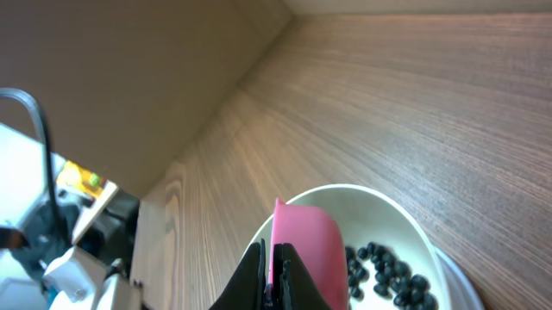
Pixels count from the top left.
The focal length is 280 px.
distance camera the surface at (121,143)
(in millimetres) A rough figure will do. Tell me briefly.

About 838 millimetres.

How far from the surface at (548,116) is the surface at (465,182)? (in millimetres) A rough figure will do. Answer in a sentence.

It comes to 82 millimetres.

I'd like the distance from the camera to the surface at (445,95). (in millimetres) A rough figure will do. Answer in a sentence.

The depth is 313 millimetres.

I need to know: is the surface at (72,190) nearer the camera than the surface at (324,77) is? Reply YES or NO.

NO

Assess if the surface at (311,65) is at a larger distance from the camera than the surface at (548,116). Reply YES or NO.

YES

